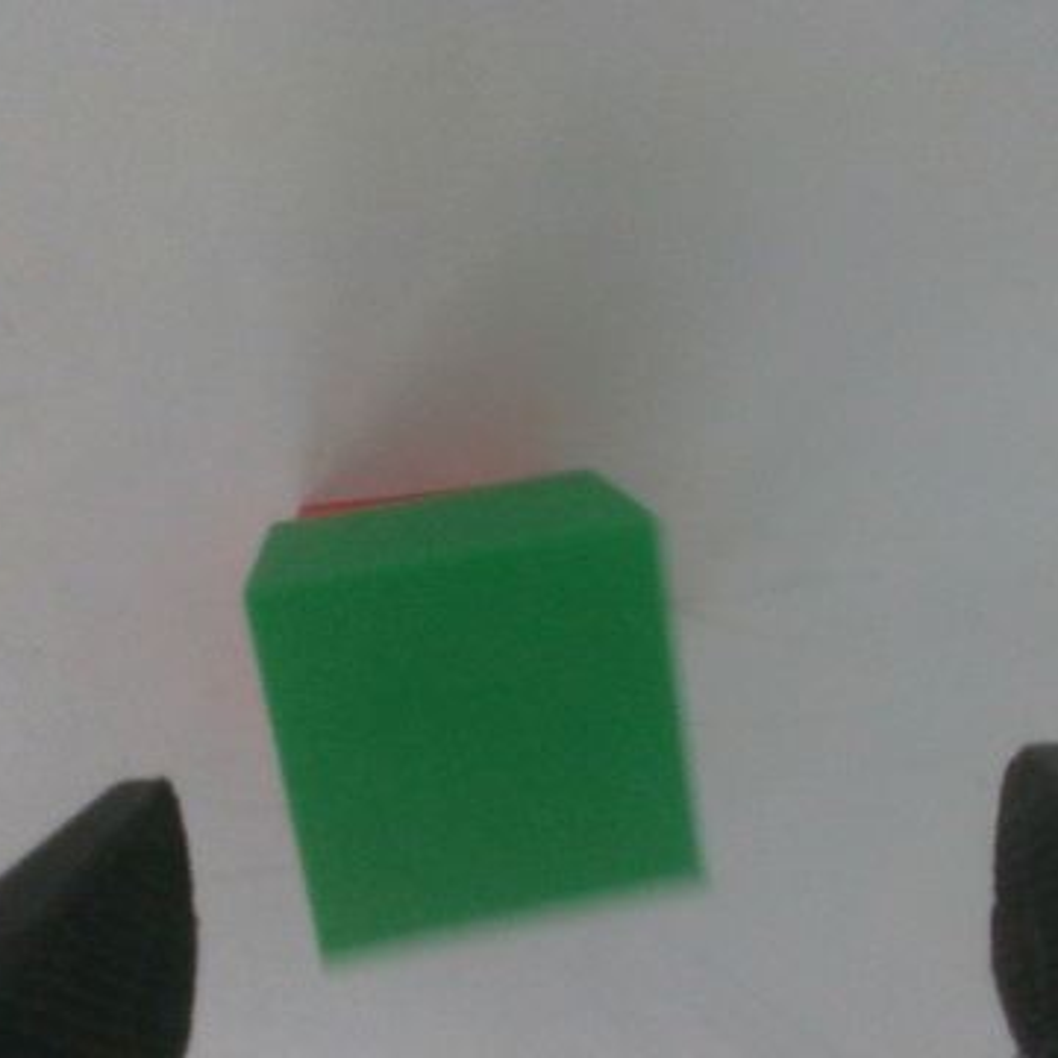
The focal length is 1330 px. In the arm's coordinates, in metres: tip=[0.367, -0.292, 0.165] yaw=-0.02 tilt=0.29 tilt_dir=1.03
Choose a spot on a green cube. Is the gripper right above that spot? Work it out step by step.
Green cube: pixel (471, 706)
Going straight down, the gripper lands at: (563, 741)
Error right in the image: about -0.011 m
Error up in the image: about 0.006 m
Image right, in the arm's axes = (cos(yaw), sin(yaw)) = (cos(-0.02), sin(-0.02)) = (1.000, -0.020)
Image up, in the arm's axes = (-sin(yaw), cos(yaw)) = (0.020, 1.000)
Move = error right * image right + error up * image up = -0.011 * (1.000, -0.020) + 0.006 * (0.020, 1.000) = (-0.011, 0.006) m
New position = tip + move = (0.367, -0.292) + (-0.011, 0.006) = (0.356, -0.286) m
Length of the move = sqrt((-0.011)^2 + 0.006^2) = 0.013 m
Lined up (within 0.02 m)? 0.013 < 0.02, so yes
